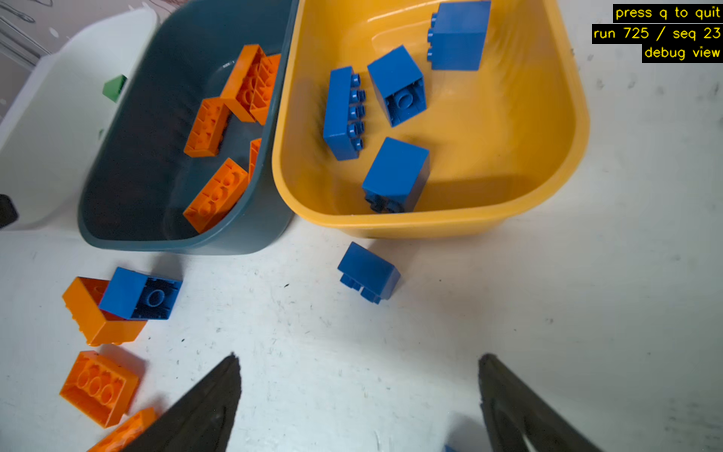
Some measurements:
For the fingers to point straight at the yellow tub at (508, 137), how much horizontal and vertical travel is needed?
11.0 cm to the right, 5.6 cm up

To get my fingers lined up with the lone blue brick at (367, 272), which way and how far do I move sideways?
0.6 cm to the right

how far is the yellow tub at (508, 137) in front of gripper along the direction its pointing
12.7 cm

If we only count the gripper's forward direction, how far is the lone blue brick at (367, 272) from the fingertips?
6.2 cm

